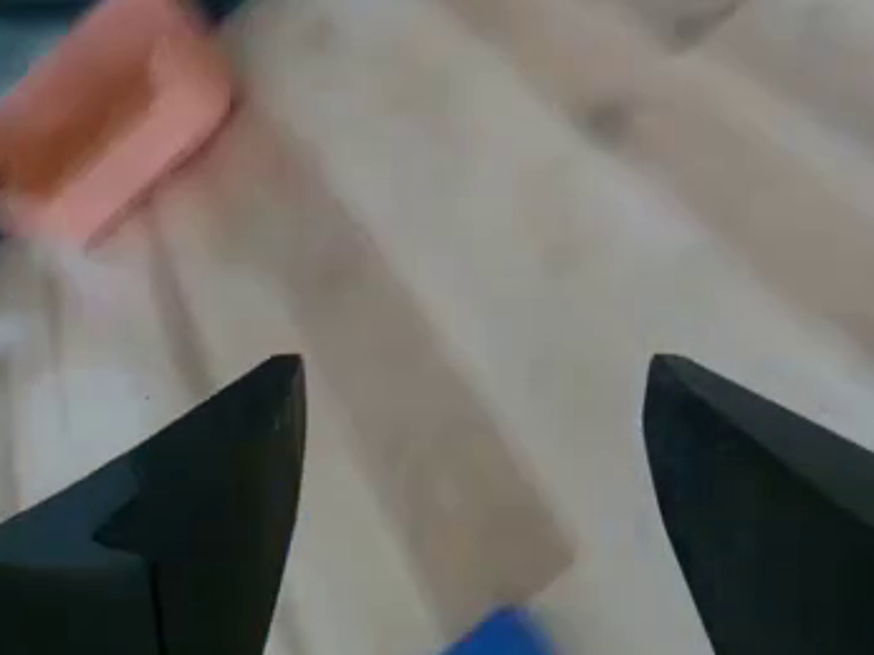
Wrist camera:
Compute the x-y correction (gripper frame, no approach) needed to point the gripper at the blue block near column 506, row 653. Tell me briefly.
Adjust 1.6 cm right and 11.6 cm down.
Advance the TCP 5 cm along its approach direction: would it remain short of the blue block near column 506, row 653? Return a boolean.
true
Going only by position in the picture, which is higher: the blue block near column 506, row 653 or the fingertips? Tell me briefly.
In the picture, the fingertips appear higher than the blue block near column 506, row 653.
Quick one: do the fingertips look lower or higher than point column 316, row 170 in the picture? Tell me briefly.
The fingertips are lower in the picture.
